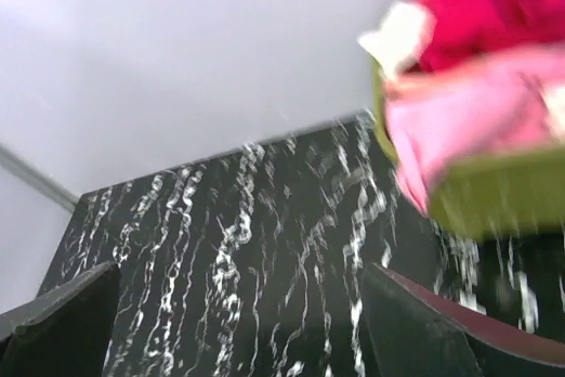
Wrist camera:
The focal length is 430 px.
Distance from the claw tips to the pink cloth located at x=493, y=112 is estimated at 11.7 inches.
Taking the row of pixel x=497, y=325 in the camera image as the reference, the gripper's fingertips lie above it.
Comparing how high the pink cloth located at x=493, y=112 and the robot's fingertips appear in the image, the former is higher.
